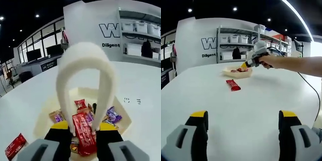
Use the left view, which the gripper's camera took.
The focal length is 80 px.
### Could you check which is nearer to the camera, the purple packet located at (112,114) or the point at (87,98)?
the purple packet located at (112,114)

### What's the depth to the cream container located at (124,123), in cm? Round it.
approximately 13 cm

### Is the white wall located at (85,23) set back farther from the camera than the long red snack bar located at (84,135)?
yes

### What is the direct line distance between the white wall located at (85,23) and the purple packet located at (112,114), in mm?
approximately 2481 mm

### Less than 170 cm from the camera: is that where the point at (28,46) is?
no

